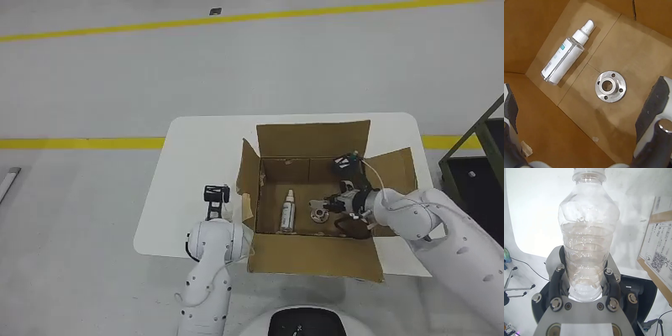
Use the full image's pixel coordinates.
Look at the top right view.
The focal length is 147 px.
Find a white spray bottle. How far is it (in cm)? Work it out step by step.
Position in the image: (569, 56)
Edge pixels: (546, 81), (592, 21)
Apparent size = √((592 - 546)² + (81 - 21)²) = 76 px
Real size ≈ 13.8 cm
Distance = focal length × real size / apparent size = 147 × 13.8 / 76 = 26.7 cm
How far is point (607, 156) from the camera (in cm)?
25.3
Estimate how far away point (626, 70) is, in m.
0.253
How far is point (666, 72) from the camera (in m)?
0.227
